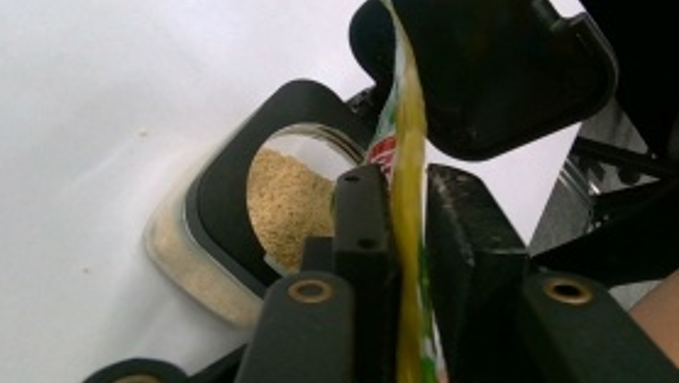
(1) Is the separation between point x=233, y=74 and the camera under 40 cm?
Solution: Yep
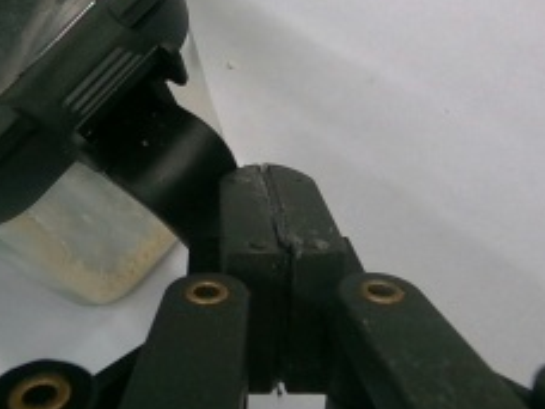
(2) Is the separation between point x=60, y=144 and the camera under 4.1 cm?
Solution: Nope
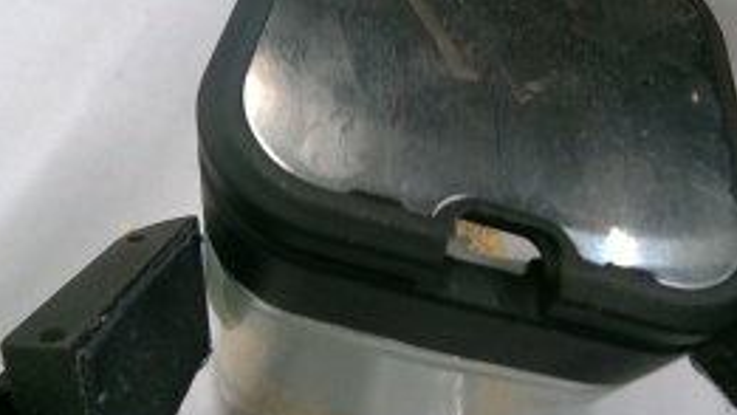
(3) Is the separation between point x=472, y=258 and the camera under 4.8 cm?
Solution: Nope
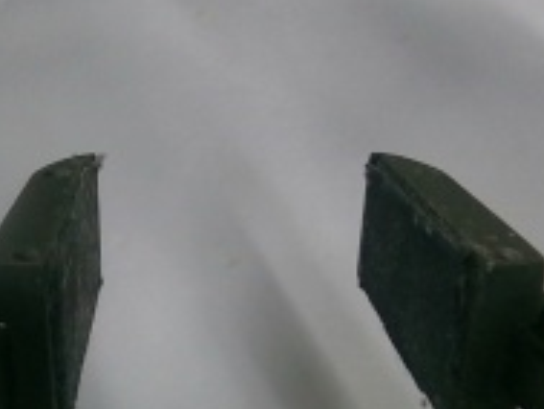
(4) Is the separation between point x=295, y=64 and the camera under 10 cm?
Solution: Nope
